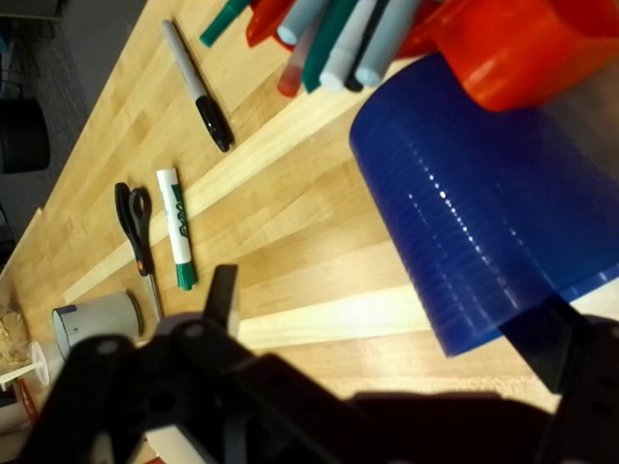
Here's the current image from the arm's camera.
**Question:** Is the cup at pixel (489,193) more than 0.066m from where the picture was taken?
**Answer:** yes

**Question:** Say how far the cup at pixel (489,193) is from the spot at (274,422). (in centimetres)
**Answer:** 10.3cm

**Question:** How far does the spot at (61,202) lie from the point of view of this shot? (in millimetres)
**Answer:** 812mm

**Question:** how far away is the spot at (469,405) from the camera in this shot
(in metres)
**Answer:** 0.095m

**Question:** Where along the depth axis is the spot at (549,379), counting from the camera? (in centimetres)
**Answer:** 13.5cm

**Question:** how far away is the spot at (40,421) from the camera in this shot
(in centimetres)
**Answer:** 8.2cm

